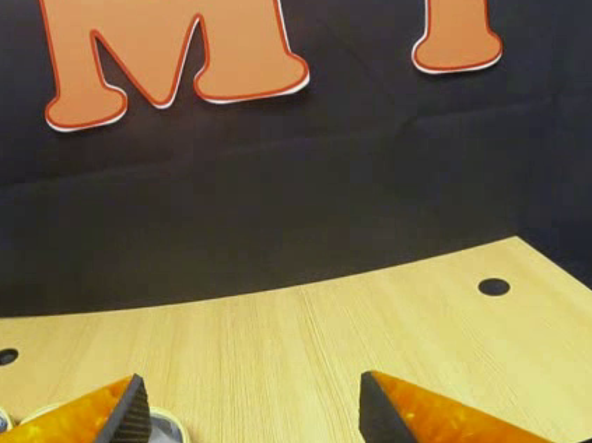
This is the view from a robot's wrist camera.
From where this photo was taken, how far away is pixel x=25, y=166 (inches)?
21.8 in

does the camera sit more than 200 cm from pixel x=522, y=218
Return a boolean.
False

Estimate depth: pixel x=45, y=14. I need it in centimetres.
44.2 cm

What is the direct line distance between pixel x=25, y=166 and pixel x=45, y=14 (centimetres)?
25.0 cm

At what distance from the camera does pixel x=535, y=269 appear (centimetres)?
72.4 cm

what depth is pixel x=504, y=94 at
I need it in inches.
25.0 in

